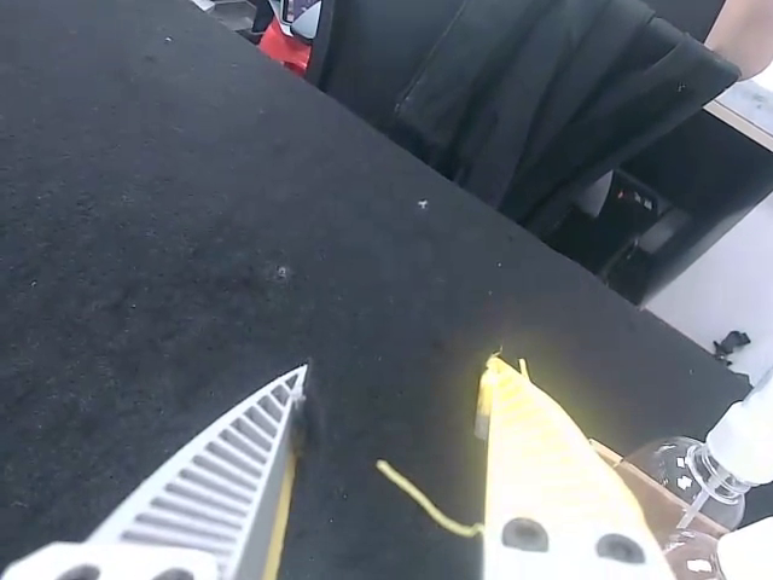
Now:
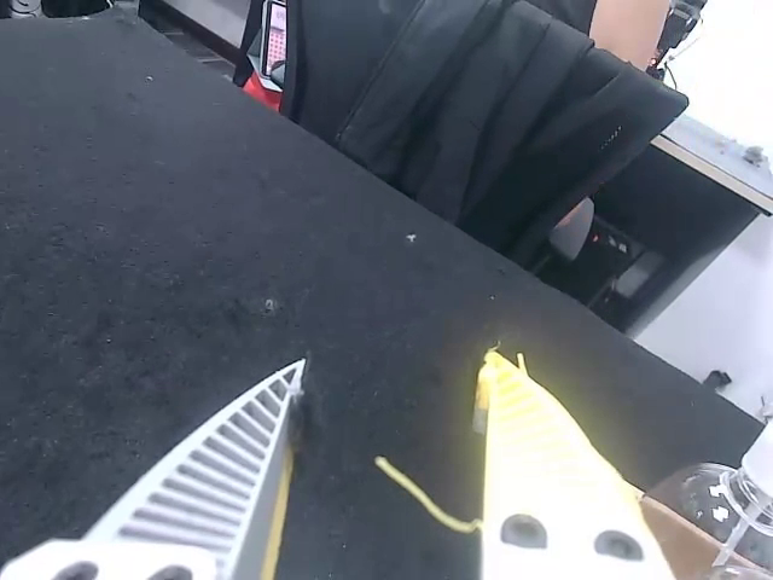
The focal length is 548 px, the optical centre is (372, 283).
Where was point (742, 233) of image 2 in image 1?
out of view
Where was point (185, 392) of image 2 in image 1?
[204, 354]
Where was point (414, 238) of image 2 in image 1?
[426, 205]
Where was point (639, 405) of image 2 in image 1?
[637, 371]
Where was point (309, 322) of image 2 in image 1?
[320, 288]
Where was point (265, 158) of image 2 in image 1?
[281, 123]
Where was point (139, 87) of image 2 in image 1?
[159, 50]
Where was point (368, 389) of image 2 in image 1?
[374, 354]
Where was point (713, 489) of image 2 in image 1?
[680, 461]
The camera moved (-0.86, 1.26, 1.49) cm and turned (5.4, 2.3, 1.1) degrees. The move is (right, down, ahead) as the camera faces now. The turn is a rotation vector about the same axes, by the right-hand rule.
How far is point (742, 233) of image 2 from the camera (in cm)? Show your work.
In image 1: out of view, so can't triangulate
Estimated depth ≈ 159.9 cm
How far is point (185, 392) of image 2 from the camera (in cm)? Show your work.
In image 1: (204, 354)
Lens distortion: small
Without the rotation = (204, 354) rotated by (-5.4, -2.3, -1.1) degrees = (178, 412)
Disparity in y = 412 − 392 = 20 px
Pixels from centre = 412 − 283 = 129 px
Depth = (focal length × move down − pixels from centre × move ahead) ÷ disparity = (548 × 1.26 − 129 × 1.49) ÷ 20 = (690.48 − 192.21) ÷ 20 = 498.27 ÷ 20 = 24.9 cm
